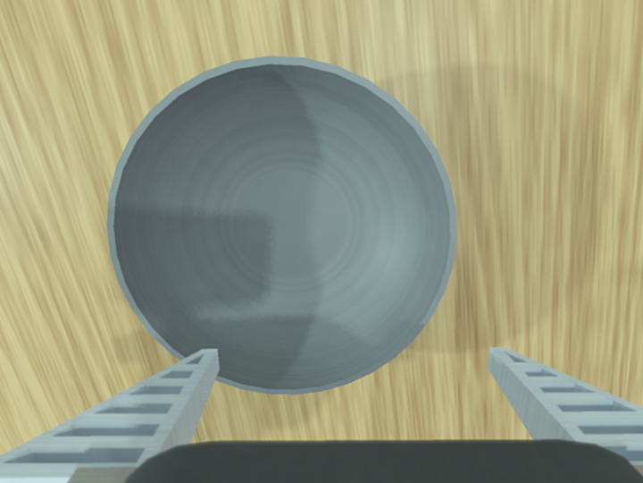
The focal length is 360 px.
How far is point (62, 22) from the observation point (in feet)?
0.603

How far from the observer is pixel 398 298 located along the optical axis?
19.6 cm

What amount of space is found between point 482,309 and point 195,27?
0.232 meters

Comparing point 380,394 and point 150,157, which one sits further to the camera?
point 380,394

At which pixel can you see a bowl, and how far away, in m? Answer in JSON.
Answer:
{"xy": [282, 224], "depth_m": 0.209}

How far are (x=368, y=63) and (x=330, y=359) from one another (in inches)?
6.31

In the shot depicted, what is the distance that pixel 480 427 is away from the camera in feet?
0.833

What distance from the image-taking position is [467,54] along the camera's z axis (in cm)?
19.0

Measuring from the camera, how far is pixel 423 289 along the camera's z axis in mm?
184

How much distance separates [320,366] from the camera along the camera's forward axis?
197mm

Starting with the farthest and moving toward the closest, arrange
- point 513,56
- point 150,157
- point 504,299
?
point 504,299
point 513,56
point 150,157

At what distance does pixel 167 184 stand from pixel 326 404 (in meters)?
0.175

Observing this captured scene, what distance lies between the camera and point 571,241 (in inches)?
8.61

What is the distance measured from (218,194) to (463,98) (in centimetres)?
14.5

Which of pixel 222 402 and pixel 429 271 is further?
pixel 222 402

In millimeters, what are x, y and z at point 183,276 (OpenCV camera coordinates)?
(-76, 20, 199)

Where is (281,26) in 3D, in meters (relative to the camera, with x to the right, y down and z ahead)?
(-0.020, -0.111, 0.186)

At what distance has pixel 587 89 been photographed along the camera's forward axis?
196 millimetres
